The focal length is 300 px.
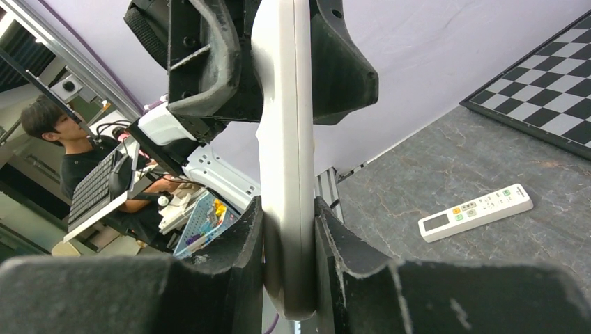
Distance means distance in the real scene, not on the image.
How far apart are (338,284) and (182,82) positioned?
14.0cm

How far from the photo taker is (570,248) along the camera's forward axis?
0.339 m

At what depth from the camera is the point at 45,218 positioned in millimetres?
3447

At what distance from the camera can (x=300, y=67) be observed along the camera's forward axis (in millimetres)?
106

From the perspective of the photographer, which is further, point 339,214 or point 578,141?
point 339,214

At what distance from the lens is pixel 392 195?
59.7cm

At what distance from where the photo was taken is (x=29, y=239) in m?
3.326

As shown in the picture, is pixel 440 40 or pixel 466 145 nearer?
pixel 466 145

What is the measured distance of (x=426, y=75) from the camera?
688 mm

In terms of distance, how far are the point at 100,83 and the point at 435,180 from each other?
2.451 ft

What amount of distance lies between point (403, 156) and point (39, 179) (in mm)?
4172

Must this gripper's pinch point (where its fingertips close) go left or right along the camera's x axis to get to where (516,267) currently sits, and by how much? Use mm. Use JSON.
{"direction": "right", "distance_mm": 27}

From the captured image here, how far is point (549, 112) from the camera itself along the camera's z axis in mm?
464

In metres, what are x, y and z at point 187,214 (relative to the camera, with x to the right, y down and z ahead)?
(-0.476, 0.208, 1.338)

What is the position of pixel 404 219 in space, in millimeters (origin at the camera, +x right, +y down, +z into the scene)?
(195, 91, 531)

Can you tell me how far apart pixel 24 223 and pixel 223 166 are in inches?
159.98

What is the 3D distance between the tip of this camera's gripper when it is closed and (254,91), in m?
0.077

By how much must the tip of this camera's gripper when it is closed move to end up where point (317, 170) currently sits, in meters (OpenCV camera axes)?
(0.066, -0.011, 0.683)

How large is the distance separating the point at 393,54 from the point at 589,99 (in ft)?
1.145

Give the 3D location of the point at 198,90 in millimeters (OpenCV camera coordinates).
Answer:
(-52, -43, 164)

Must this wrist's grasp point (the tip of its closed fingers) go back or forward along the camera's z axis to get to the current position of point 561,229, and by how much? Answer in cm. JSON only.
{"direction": "forward", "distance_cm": 20.9}

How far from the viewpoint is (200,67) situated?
15.9 cm

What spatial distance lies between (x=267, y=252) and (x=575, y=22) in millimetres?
779

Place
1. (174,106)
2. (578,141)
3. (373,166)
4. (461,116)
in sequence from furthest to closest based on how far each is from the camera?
1. (373,166)
2. (461,116)
3. (578,141)
4. (174,106)

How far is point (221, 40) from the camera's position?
4.52 inches

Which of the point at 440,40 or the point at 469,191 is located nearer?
the point at 469,191

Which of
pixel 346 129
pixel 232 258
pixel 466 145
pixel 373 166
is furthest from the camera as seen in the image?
pixel 346 129
